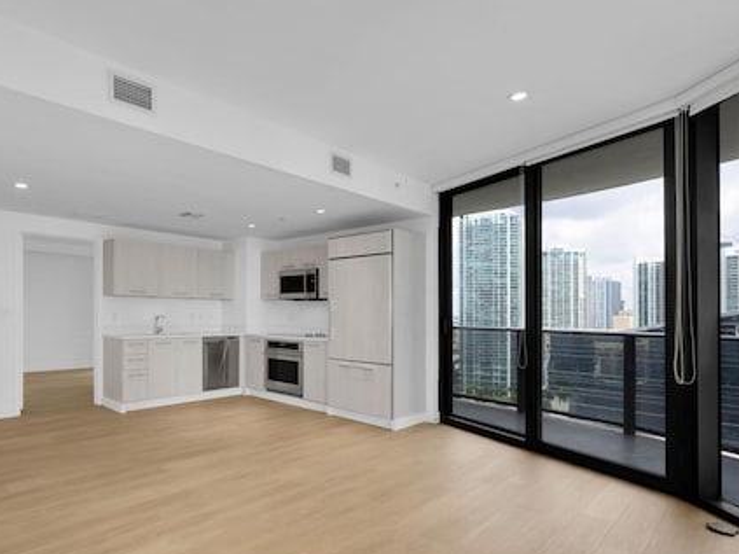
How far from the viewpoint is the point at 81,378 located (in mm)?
7033

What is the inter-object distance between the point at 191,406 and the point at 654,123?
213 inches

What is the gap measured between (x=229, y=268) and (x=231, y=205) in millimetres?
2303

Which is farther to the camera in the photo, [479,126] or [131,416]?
[131,416]

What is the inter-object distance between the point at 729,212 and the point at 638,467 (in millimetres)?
1847

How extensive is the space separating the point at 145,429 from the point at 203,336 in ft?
5.96

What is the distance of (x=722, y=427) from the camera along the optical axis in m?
3.20

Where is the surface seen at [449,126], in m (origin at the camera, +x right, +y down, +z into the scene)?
(0.56, -1.13, 3.58)

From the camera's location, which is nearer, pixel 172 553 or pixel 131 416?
pixel 172 553

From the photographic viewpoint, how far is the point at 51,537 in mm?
1980

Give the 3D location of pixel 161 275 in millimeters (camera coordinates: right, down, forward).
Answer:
(-2939, -20, 5662)

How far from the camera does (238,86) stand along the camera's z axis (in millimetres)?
2741

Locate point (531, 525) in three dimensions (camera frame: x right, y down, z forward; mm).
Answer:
(902, 1447, 2611)

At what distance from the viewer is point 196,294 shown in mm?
6067

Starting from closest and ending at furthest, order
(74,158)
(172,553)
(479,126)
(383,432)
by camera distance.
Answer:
1. (172,553)
2. (74,158)
3. (479,126)
4. (383,432)

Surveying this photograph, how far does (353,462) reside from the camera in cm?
350

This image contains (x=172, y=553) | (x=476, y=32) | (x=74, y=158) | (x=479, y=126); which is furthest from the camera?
(x=479, y=126)

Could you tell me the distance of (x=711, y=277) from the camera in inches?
126

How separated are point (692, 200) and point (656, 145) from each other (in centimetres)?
62

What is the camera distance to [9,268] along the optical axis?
446cm

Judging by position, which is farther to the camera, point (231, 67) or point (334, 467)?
point (334, 467)

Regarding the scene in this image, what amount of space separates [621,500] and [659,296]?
4.74 feet

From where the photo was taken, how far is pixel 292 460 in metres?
3.45
